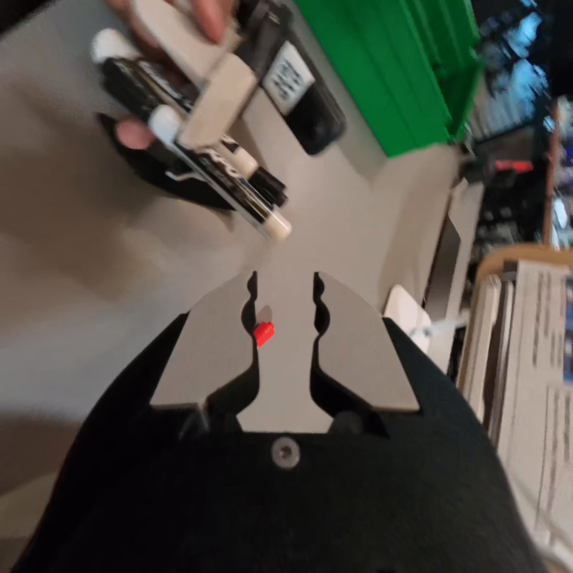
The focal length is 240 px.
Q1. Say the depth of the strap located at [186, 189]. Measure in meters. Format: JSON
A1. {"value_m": 0.213}

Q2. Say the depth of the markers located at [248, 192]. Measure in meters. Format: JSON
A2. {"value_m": 0.140}

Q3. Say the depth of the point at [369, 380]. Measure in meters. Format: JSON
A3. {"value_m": 0.070}

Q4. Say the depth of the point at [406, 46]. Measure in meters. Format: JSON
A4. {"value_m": 0.278}

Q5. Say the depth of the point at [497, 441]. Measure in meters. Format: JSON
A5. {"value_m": 0.231}

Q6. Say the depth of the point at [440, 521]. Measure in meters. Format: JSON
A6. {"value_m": 0.042}

